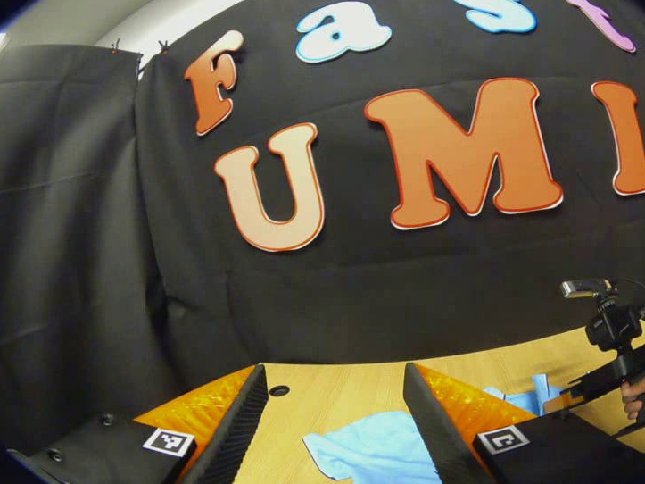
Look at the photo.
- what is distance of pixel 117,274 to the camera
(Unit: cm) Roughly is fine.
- 77 centimetres
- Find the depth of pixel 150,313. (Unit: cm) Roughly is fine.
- 80 centimetres
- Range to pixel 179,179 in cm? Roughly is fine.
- 84 centimetres
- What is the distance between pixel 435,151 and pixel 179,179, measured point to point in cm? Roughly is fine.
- 77 centimetres
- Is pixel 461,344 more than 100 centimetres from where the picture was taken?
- no
